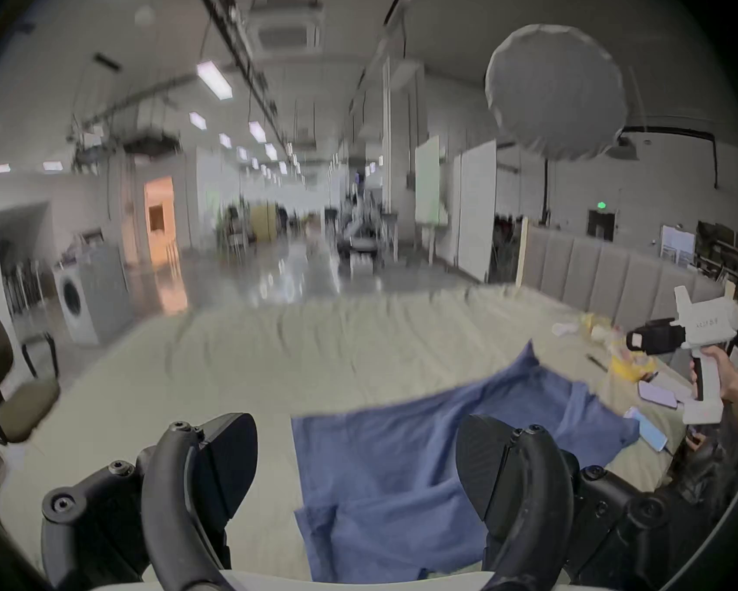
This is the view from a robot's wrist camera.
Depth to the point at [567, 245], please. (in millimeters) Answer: 944 mm
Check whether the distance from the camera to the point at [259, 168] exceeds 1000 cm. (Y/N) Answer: N
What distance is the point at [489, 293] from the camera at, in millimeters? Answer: 1157 mm
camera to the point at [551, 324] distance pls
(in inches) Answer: 31.9 in
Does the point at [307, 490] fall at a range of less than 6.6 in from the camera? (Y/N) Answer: N
